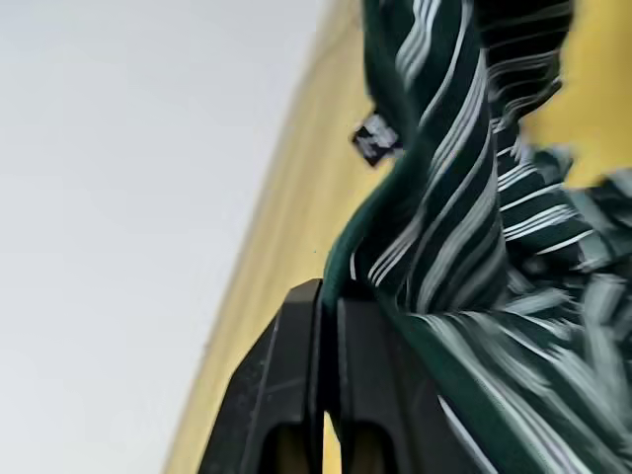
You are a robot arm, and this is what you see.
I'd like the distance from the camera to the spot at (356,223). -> 8.4 centimeters
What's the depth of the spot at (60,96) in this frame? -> 54.2 centimeters
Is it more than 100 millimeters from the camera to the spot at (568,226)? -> yes
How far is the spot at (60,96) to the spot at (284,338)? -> 73.7 centimeters
